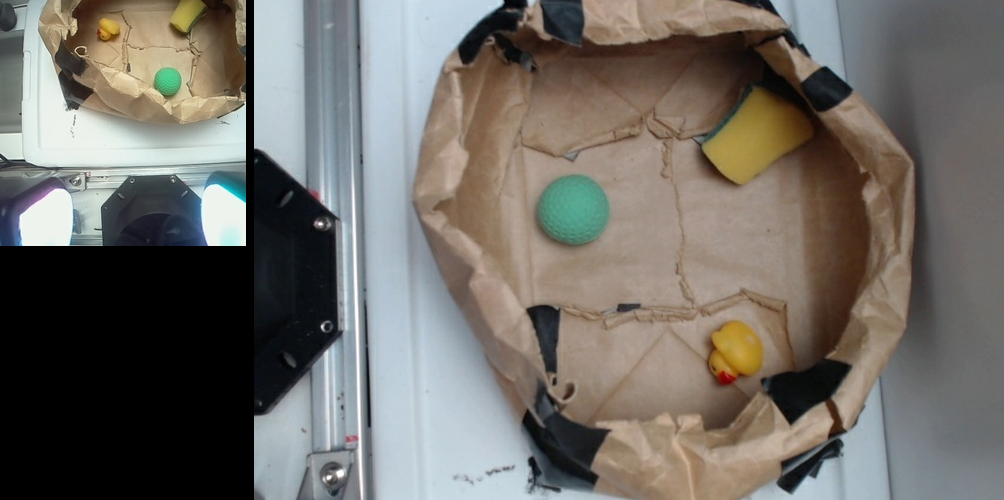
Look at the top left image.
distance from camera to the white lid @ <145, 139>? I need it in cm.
~28.2 cm.

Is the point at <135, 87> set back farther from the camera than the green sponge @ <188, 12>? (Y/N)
N.

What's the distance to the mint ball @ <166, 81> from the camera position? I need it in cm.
~25.9 cm.

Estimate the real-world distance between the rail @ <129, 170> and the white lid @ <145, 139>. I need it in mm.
~56 mm.

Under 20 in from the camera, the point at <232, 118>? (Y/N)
Y.

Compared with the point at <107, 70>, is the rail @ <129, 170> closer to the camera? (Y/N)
N.

